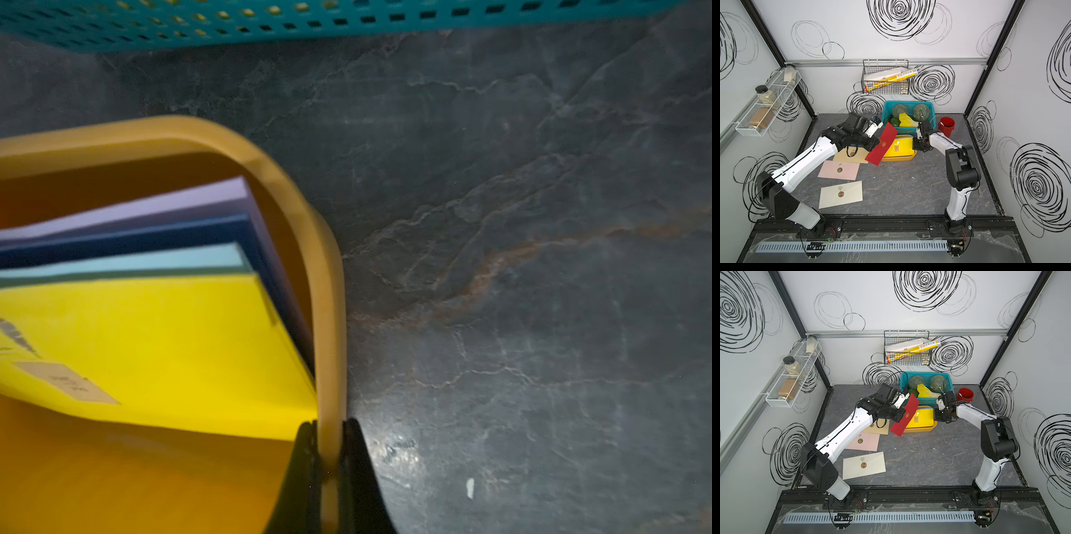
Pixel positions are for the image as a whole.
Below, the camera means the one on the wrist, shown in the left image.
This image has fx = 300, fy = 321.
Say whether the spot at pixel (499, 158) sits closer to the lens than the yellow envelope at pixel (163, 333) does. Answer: No.
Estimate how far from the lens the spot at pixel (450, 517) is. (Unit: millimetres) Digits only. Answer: 142
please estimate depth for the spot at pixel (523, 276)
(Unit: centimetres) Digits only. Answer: 12.8
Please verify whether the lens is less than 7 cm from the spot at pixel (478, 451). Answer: No.
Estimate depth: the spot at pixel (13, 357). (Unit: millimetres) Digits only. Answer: 109
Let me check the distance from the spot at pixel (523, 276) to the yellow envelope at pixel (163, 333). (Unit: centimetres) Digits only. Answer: 13.5
